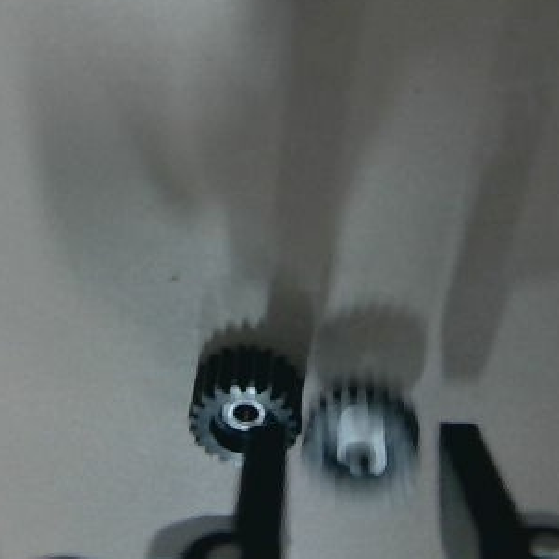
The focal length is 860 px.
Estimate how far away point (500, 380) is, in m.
0.170
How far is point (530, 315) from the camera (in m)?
0.162
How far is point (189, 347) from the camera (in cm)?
16.8
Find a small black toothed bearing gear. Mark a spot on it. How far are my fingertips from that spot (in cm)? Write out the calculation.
Where the fingertips would meet: pixel (362, 475), depth ~ 16.0 cm
Small black toothed bearing gear: pixel (247, 387), depth ~ 16.0 cm
Forward = object depth - fingertip depth = 16.0 - 16.0 = 0.0 cm
Right of the fingertips ~ -2.1 cm
Down from the fingertips ~ -1.7 cm
Total distance = sqrt(forward**2 + right**2 + down**2) = sqrt(0.0**2 + (-2.1)**2 + (-1.7)**2) = 2.7 cm
